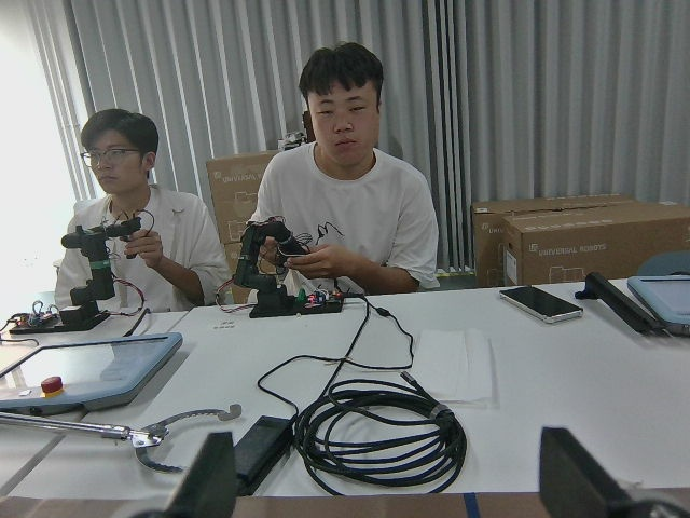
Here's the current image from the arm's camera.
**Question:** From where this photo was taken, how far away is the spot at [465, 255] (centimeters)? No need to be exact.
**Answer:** The spot at [465, 255] has a depth from the camera of 338 centimeters.

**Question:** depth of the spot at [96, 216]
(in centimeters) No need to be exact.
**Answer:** The spot at [96, 216] sits 146 centimeters from the camera.

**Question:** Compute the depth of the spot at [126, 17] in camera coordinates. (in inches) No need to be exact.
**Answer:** The spot at [126, 17] sits 121 inches from the camera.

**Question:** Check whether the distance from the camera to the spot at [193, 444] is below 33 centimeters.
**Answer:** no

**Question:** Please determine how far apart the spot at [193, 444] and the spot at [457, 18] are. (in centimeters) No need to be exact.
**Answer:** As the crow flies, the spot at [193, 444] to the spot at [457, 18] is 299 centimeters.

